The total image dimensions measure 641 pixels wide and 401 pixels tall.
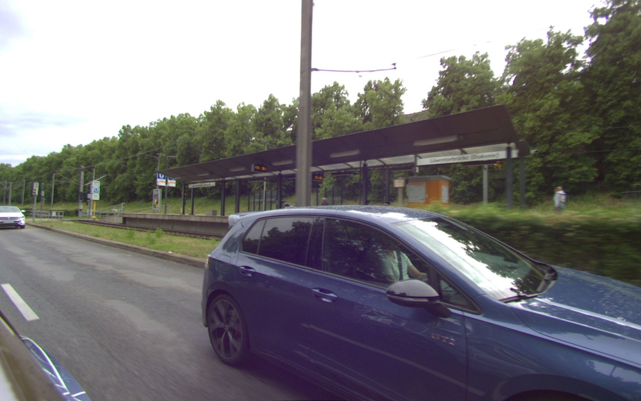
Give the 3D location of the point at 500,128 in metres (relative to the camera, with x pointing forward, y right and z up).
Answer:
(10.80, 6.00, 2.24)

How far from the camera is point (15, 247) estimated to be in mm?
12623

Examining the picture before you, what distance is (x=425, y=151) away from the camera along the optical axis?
13347mm

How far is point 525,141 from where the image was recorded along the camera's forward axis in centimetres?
1222

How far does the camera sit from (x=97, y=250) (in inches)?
446

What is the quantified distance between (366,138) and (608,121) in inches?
1027

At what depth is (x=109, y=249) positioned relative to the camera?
11820 mm

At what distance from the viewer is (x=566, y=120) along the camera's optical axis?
2765cm

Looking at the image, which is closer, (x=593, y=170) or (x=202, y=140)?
(x=593, y=170)

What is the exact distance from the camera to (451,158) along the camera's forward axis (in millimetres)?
14146

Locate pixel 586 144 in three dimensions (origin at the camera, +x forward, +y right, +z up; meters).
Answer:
(27.25, 22.16, 4.39)

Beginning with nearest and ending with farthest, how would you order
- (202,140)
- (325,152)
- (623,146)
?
(325,152) → (623,146) → (202,140)

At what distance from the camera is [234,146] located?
2055 inches

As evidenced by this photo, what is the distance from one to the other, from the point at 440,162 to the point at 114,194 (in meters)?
82.4

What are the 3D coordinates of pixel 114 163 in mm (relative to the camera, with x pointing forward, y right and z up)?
(78583, -47514, 8187)

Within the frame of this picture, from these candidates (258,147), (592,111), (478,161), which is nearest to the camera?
(478,161)

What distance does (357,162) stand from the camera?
15730 mm

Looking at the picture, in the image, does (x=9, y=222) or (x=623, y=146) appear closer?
(x=9, y=222)

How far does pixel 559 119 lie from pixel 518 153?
807 inches

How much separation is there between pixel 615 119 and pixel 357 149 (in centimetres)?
2514

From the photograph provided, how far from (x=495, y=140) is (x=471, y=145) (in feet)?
2.72

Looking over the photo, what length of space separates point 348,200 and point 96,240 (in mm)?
30521
